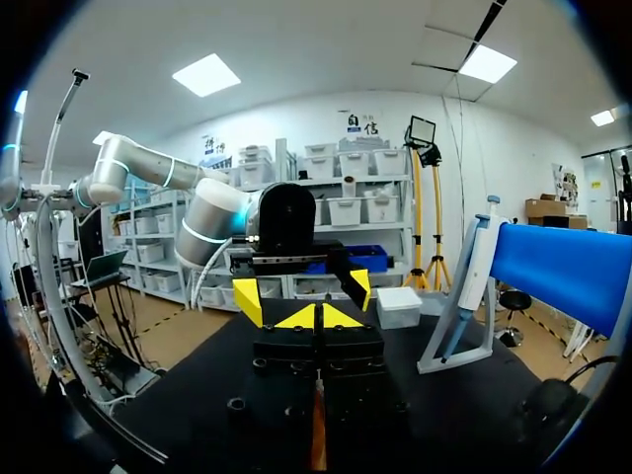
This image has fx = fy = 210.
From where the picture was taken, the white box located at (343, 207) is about 1.71 meters away.
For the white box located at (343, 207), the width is 0.25 meters.
